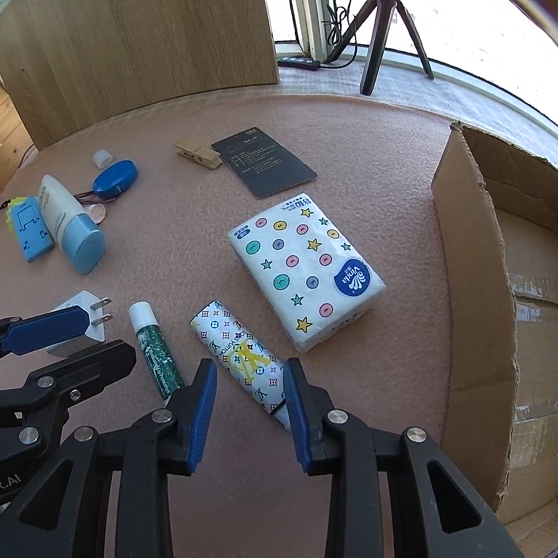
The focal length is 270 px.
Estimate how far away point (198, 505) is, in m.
0.116
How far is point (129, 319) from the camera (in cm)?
17.0
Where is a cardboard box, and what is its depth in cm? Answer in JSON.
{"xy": [471, 258], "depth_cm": 9.6}
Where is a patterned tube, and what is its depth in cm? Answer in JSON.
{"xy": [237, 348], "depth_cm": 13.7}
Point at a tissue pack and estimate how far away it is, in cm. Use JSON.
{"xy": [304, 266], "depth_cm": 12.6}
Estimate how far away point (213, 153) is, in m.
0.201
